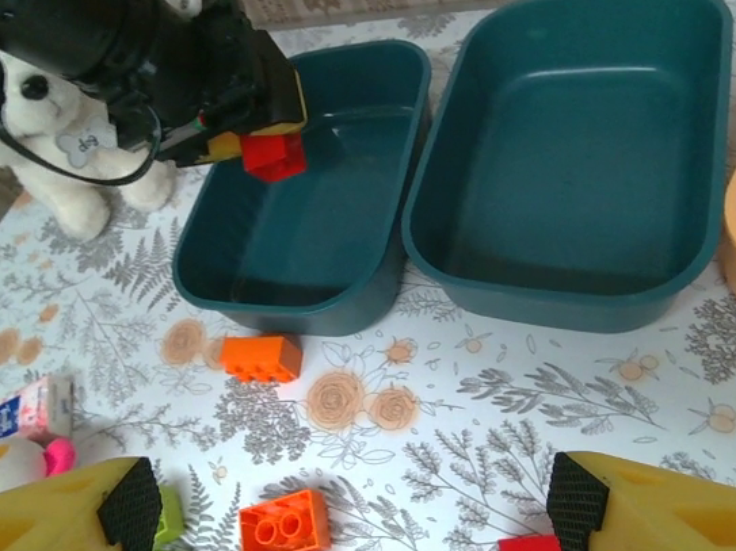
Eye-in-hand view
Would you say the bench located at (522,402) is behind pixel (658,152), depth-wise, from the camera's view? no
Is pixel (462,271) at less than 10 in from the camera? no
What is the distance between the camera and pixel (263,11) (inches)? 25.4 in
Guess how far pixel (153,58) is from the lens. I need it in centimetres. 24.0 cm
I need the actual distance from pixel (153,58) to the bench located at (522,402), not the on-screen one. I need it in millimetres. 268 mm
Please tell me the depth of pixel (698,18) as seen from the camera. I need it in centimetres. 34.0 cm
